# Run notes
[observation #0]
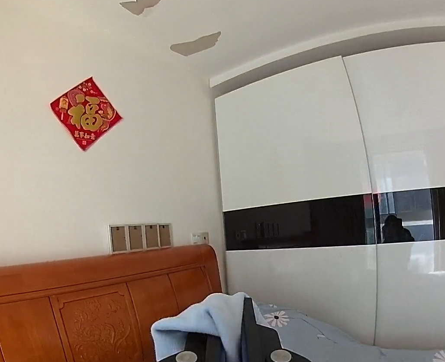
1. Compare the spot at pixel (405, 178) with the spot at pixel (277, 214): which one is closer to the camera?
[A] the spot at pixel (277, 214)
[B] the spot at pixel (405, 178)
B
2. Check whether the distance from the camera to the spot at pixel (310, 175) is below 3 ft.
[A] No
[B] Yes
A
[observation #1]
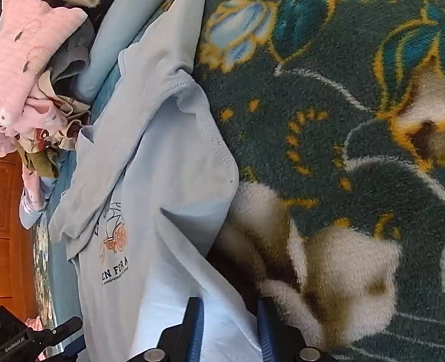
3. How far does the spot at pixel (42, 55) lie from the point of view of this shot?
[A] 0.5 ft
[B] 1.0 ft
B
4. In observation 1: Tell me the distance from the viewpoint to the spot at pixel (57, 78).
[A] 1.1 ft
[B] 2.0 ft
A
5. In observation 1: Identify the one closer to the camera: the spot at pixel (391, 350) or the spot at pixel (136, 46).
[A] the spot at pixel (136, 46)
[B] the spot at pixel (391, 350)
B
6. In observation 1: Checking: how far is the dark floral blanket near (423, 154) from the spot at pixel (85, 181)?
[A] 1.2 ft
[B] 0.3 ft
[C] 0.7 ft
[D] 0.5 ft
A
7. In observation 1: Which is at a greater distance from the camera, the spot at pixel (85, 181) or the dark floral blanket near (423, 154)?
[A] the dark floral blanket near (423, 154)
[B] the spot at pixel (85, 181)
B
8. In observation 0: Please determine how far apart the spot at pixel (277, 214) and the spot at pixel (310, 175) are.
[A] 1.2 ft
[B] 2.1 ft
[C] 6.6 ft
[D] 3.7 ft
A
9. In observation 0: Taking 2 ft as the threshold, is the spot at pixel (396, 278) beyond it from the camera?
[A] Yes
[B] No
A
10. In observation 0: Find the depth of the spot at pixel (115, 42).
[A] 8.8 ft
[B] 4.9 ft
B
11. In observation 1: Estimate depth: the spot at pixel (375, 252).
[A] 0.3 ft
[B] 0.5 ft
A
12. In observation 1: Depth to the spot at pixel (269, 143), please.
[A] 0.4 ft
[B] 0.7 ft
A
